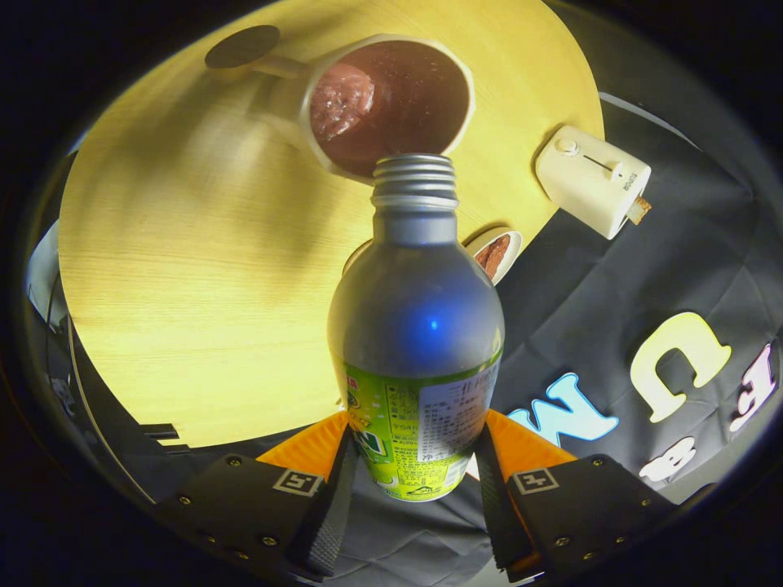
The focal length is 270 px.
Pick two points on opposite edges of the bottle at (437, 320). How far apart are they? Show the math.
Physical size ~ 5.9 cm
Edges: (329, 348), (500, 305)
Apparent size = sqrt((500 - 329)**2 + (348 - 305)**2) = 176 px
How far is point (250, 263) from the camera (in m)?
0.229
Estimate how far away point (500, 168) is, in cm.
33.4
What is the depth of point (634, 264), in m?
0.545
